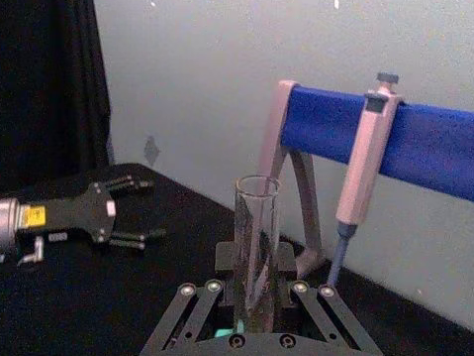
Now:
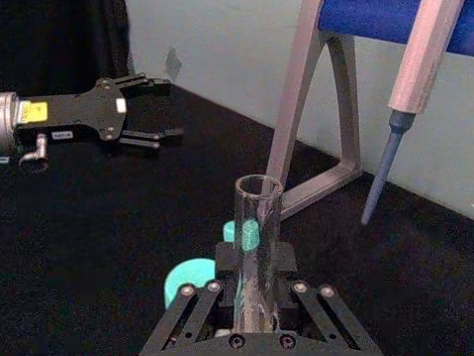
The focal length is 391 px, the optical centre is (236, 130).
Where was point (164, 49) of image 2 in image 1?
[143, 136]
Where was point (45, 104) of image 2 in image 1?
[43, 208]
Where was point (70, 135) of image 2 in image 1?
[65, 237]
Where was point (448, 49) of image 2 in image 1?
[379, 172]
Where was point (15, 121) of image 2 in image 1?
[16, 226]
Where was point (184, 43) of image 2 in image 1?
[162, 133]
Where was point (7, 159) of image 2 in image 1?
[2, 258]
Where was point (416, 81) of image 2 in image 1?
[355, 200]
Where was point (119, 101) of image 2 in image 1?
[109, 204]
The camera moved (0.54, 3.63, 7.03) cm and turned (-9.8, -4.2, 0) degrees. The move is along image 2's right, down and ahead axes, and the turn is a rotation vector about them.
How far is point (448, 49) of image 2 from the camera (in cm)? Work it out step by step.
Same point in image 1: (379, 172)
Lens distortion: small
Corrected for the turn = (379, 172) rotated by (9.8, 4.2, 0) degrees = (412, 105)
Parallax in y = 105 - 49 = 56 px
Pixels from centre = 105 - 130 = -25 px
Depth = (focal length * move down - pixels from centre * move ahead) / parallax = (391 * 3.63 - (-25) * 7.03) / 56 = (1419.33 - (-175.75)) / 56 = 1595.08 / 56 = 28.5 cm
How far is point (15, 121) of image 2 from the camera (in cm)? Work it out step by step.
Same point in image 1: (16, 226)
Lens distortion: small
Corrected for the turn = (16, 226) rotated by (9.8, 4.2, 0) degrees = (57, 155)
Parallax in x = 57 - 15 = 42 px
Pixels from centre = 57 - 236 = -179 px
Depth = (focal length * move right - pixels from centre * move ahead) / parallax = (391 * 0.54 - (-179) * 7.03) / 42 = (211.14 - (-1258.37)) / 42 = 1469.51 / 42 = 35.0 cm
